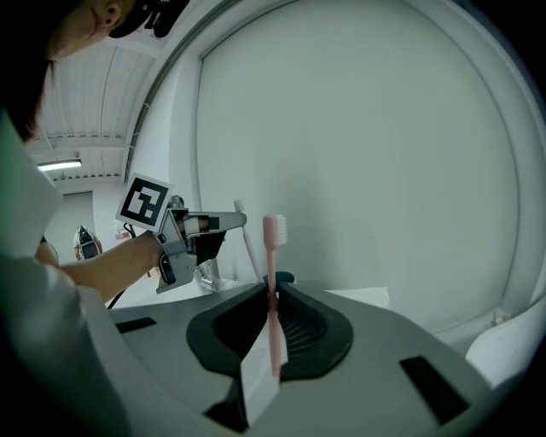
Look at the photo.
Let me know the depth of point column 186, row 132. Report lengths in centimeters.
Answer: Around 59.0 cm.
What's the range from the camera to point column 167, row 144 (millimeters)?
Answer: Around 507 mm.
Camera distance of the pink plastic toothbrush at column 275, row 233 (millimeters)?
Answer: Around 101 mm.
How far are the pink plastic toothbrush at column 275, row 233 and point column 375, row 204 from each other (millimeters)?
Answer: Around 347 mm.
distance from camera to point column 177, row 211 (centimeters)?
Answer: Around 15.1 cm.
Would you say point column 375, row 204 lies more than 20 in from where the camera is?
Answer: No.
